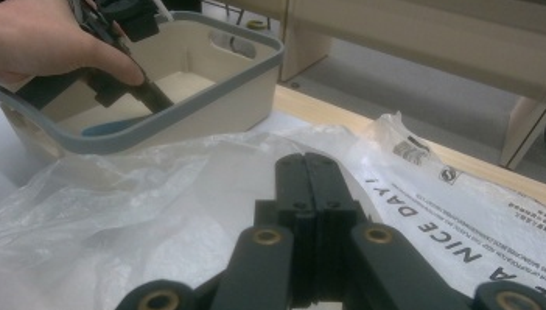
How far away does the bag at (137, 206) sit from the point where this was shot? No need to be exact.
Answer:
I'd say 30 cm.
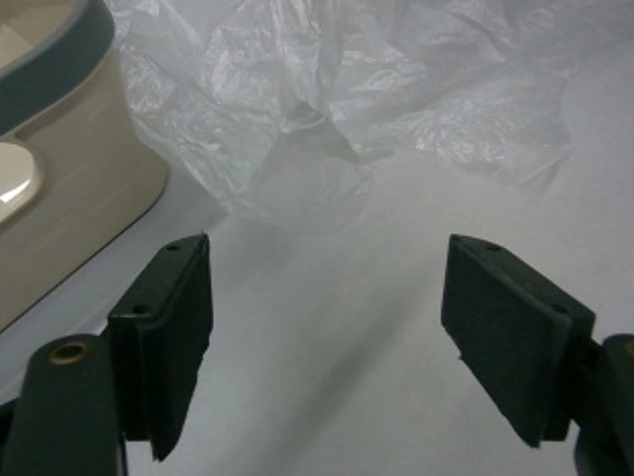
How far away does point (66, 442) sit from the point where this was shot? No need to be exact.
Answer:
I'd say 5 cm.
